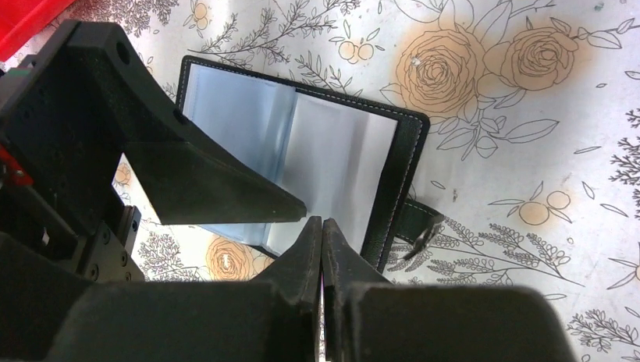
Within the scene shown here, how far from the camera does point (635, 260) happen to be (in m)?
0.134

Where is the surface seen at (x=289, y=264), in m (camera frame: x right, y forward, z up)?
(-0.008, 0.090, -0.022)

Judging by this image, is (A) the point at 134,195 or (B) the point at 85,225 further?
(A) the point at 134,195

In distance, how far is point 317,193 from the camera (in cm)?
19.2

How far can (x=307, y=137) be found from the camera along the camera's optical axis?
0.191 metres

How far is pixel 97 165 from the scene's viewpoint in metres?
0.124

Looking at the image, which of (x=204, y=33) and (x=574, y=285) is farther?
(x=204, y=33)

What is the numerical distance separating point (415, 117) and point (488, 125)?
0.108 ft

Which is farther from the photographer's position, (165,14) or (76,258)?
(165,14)

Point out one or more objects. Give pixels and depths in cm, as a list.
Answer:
- pale page (341, 157): 18.3 cm

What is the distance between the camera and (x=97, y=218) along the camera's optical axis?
12.3cm

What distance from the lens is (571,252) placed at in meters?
0.143

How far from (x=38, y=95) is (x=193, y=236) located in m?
0.154

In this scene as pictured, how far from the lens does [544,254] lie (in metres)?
0.147

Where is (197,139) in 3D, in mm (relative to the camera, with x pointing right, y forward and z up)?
(-53, 145, 18)

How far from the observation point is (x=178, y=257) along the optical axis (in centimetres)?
24.5

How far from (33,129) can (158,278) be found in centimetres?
18.9

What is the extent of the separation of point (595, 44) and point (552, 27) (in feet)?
0.058
